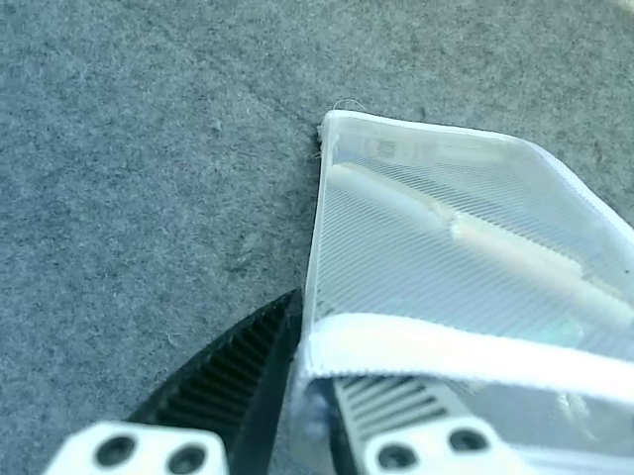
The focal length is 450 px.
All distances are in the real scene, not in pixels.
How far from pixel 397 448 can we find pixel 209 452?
0.099 feet

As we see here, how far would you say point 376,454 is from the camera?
0.072 metres

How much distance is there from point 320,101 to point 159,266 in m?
0.141

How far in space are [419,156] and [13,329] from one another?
0.258 metres

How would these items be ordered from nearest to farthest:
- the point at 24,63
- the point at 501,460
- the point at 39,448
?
the point at 501,460
the point at 39,448
the point at 24,63

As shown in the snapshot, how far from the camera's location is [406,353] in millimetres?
105

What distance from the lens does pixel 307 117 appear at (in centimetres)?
27.7

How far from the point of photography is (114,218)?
0.269 m

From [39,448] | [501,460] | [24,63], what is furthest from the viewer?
[24,63]

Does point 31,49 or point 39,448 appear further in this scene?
point 31,49

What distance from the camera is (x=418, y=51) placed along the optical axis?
0.283m

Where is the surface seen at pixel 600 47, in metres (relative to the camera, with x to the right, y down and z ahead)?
(0.183, -0.124, 0.287)

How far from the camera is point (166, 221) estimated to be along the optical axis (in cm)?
27.0

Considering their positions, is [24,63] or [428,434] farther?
[24,63]

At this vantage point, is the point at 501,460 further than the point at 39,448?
No

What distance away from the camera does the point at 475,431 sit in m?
0.076

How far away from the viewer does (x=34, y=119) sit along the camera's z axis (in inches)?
10.73

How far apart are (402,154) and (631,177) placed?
0.148 meters

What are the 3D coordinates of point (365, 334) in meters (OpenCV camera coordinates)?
(0.012, 0.024, 0.112)

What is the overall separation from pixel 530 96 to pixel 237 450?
28.3cm

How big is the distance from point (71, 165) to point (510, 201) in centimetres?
25.8

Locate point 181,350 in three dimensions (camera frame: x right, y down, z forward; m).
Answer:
(-0.079, 0.066, 0.264)

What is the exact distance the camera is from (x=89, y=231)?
268 millimetres
